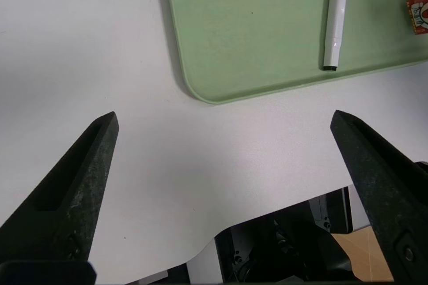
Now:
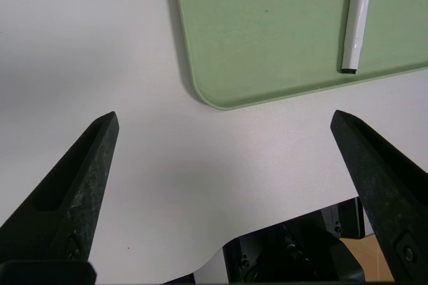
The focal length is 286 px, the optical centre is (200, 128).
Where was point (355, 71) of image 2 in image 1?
[336, 68]
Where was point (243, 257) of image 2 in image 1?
[236, 253]
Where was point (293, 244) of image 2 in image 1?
[283, 240]
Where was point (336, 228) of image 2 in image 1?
[325, 224]
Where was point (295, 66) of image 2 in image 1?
[280, 63]
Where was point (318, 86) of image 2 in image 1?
[302, 82]
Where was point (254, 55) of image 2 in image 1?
[241, 53]
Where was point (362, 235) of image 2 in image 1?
[350, 230]
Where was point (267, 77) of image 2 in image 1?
[254, 74]
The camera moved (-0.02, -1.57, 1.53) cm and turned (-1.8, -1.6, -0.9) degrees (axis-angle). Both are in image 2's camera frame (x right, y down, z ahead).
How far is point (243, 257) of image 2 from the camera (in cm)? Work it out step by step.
Same point in image 1: (236, 253)
Lens distortion: small
Without the rotation = (236, 253) rotated by (1.8, 1.6, 0.9) degrees = (242, 243)
Shift in y = 243 - 257 = -14 px
Pixels from centre = 243 - 128 = 115 px
Depth = (focal length * move down - pixels from centre * move ahead) / shift = (286 * (-1.57) - 115 * 1.53) / (-14) = (-449.02 - 175.95) / (-14) = -624.97 / (-14) = 44.6 cm
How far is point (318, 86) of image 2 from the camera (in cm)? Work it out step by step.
Same point in image 1: (302, 82)
Lens distortion: small
Without the rotation = (302, 82) rotated by (1.8, 1.6, 0.9) degrees = (312, 74)
Shift in y = 74 - 86 = -12 px
Pixels from centre = 74 - 128 = -54 px
Depth = (focal length * move down - pixels from centre * move ahead) / shift = (286 * (-1.57) - (-54) * 1.53) / (-12) = (-449.02 - (-82.62)) / (-12) = -366.4 / (-12) = 30.5 cm
